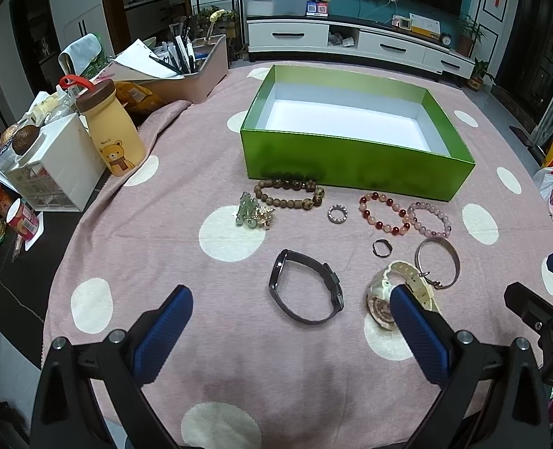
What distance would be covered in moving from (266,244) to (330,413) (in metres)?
0.175

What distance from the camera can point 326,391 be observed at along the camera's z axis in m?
0.163

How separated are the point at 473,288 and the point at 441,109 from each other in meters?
0.263

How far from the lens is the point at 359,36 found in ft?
4.320

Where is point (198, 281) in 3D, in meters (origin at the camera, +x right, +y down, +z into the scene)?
(-0.077, 0.056, 0.221)

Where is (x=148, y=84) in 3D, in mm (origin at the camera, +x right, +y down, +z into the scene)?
(-236, -250, 333)

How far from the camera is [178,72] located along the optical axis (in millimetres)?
351

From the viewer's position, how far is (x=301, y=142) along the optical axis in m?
0.232

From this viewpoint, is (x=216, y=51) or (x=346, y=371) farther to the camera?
(x=216, y=51)

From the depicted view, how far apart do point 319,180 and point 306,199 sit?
34 mm

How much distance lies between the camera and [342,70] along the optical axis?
1.063 feet

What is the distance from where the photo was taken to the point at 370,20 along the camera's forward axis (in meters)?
1.351

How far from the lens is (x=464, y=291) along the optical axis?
0.649 ft

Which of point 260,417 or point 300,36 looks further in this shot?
point 300,36

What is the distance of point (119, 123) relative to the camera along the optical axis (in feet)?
0.853

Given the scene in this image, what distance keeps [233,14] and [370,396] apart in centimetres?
214.7

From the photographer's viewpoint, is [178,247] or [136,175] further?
[136,175]

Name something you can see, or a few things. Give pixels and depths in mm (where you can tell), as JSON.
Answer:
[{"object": "black watch", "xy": [306, 286], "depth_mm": 216}, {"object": "open green box", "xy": [353, 165], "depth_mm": 247}, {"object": "pink polka-dot tabletop", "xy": [173, 189], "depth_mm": 287}, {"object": "brown bead bracelet", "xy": [289, 195]}]
